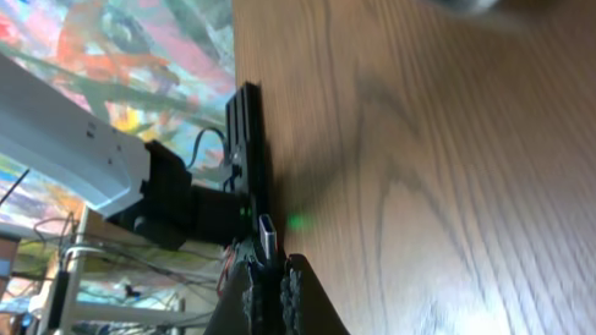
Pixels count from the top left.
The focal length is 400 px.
range to the surface at (66, 181): 31.5 centimeters.
z offset the surface at (160, 301) from the surface at (540, 114): 228.2 centimeters.
the surface at (148, 208) z-depth: 36.6 centimeters.
camera-to-surface at (258, 191) distance: 46.0 centimeters.
